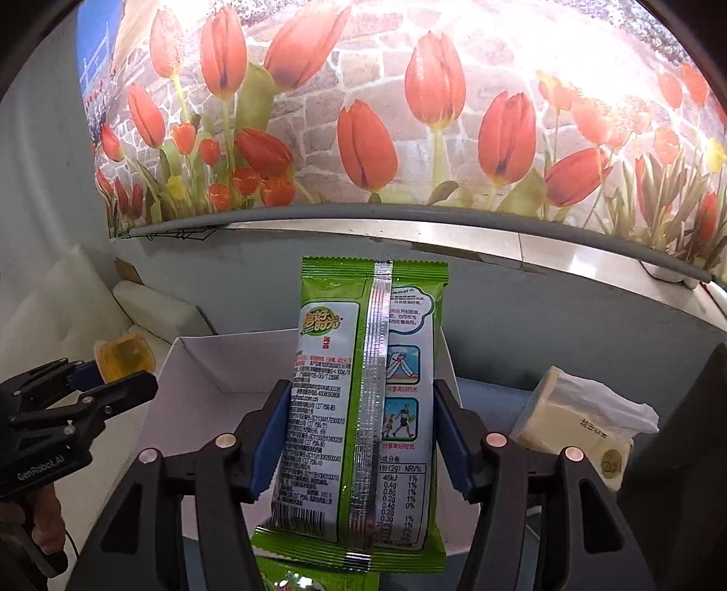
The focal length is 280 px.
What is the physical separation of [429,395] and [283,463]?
63mm

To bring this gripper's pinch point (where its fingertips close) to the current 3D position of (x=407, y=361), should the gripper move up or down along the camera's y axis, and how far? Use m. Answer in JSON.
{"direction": "up", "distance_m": 0.018}

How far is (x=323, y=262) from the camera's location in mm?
142

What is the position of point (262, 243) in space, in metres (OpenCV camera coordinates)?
(-0.160, -0.118, 0.440)

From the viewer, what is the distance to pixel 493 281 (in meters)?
0.32

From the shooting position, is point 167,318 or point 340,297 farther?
point 167,318

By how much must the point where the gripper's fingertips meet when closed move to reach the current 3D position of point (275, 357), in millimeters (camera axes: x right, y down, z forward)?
(-91, 10, 161)

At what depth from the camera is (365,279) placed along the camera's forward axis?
0.13 meters

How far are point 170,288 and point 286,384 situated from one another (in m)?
0.83

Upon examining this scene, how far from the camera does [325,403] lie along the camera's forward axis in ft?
0.34

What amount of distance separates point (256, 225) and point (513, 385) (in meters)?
0.52

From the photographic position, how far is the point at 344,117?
0.23 meters

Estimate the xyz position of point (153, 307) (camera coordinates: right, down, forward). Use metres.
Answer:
(-0.661, -0.021, 0.728)

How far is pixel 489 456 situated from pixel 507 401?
288 millimetres

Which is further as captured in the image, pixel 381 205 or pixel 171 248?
pixel 171 248

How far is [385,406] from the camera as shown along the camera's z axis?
0.10 m

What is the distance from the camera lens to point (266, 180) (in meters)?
0.31

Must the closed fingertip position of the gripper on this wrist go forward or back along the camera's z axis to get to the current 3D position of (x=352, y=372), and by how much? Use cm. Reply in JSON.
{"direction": "back", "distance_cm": 2.1}

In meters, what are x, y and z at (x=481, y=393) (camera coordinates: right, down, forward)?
(0.155, 0.099, 0.317)

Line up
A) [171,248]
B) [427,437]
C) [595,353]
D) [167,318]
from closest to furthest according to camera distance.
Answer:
1. [427,437]
2. [595,353]
3. [171,248]
4. [167,318]

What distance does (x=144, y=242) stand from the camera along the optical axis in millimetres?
626

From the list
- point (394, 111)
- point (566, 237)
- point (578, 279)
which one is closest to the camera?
point (394, 111)

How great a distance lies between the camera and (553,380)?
0.23m

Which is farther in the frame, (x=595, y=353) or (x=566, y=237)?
(x=595, y=353)

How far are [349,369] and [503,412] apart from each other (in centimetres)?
27.5

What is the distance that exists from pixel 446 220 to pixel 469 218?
0.082 ft

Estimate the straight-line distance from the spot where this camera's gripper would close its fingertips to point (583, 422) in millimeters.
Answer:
219
